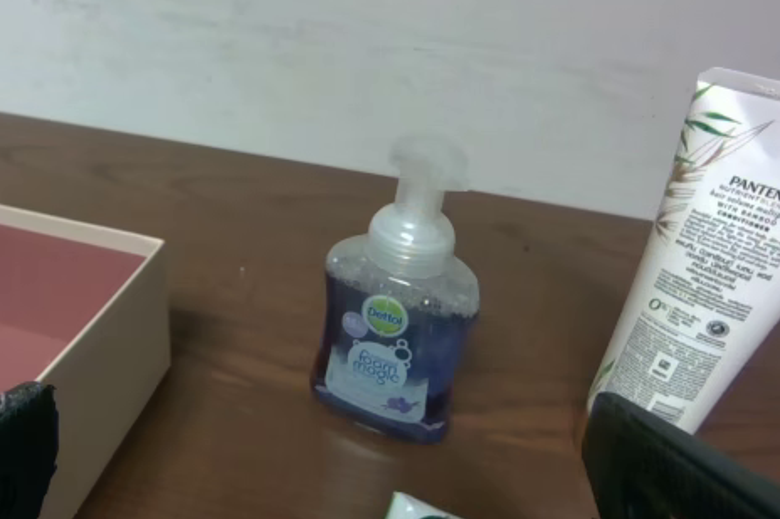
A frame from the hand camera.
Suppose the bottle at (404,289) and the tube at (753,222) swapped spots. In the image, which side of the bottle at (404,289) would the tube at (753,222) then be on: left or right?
left
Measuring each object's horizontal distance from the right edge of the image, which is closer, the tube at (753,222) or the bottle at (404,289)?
the tube
